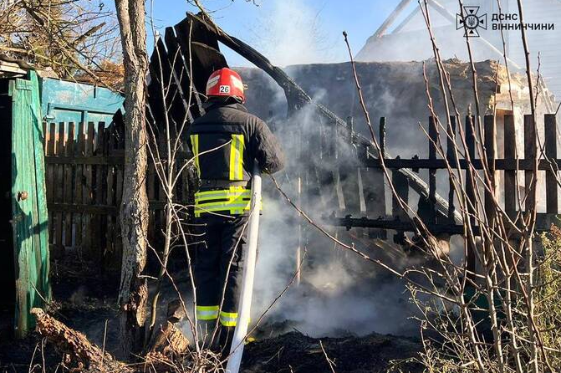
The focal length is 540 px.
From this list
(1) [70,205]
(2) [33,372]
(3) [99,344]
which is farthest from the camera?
(1) [70,205]

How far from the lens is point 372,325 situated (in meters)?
5.10

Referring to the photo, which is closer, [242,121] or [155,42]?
[155,42]

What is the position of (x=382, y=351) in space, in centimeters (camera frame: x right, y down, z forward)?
(71, 115, 376)

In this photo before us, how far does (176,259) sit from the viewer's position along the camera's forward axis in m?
6.44

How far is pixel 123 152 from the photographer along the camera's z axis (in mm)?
6425

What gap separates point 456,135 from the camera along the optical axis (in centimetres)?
766

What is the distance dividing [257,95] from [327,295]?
19.4 feet

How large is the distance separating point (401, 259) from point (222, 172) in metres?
2.80

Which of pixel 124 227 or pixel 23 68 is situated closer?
pixel 124 227

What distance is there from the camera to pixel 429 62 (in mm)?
9534

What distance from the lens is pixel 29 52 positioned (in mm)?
6350

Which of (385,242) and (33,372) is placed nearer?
(33,372)

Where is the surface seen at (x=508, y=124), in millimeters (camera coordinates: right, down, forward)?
(2091, -571, 4934)

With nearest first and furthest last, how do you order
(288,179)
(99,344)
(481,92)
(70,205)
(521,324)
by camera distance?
(521,324), (99,344), (288,179), (70,205), (481,92)

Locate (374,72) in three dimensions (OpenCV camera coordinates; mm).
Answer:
(1733, -2093, 9868)

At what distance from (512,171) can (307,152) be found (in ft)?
6.75

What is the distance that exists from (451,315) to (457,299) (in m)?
2.92

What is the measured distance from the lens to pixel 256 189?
3968mm

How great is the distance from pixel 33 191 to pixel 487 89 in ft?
22.9

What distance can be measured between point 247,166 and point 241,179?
0.14 m

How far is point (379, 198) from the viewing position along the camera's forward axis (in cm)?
560

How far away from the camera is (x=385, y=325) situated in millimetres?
5079
